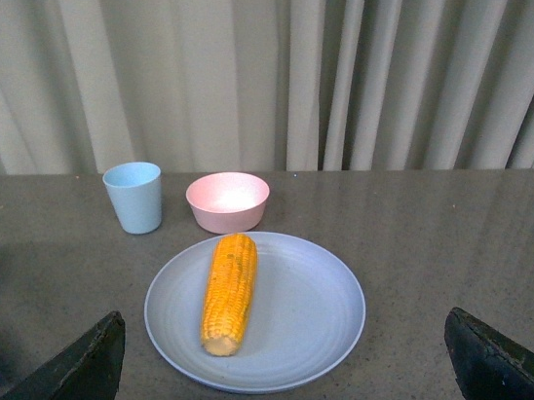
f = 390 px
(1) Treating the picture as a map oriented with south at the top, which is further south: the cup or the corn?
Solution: the cup
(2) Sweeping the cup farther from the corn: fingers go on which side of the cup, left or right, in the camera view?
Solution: right
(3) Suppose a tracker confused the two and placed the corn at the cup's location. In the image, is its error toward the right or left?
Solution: left
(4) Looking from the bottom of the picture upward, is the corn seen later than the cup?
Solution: no
